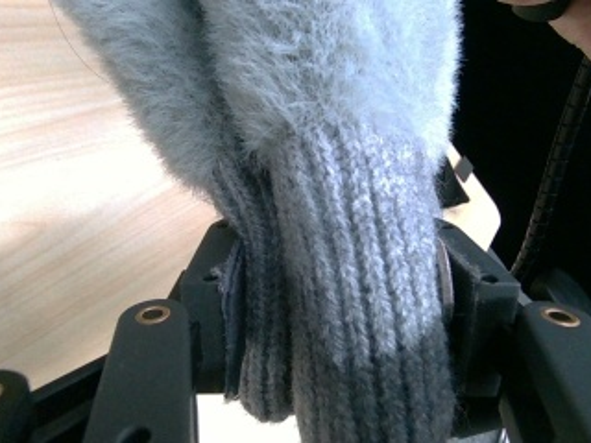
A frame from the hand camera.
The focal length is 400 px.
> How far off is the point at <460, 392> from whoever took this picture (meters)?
0.08 m
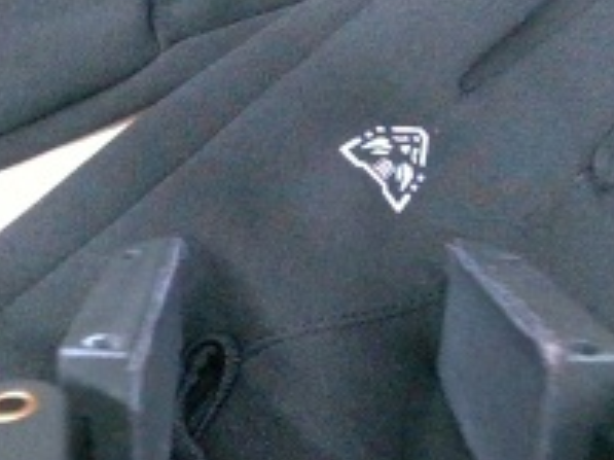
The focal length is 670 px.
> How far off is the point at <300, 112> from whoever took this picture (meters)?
0.10 m
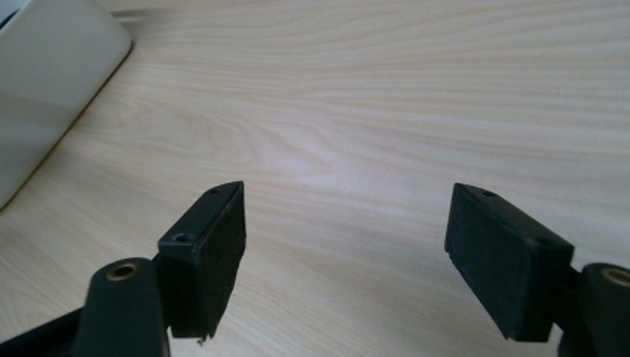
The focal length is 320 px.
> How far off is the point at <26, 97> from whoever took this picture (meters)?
0.32 m
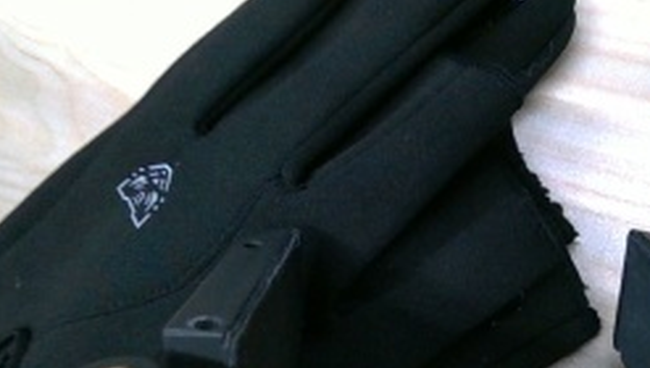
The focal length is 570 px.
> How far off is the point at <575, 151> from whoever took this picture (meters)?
0.12 m
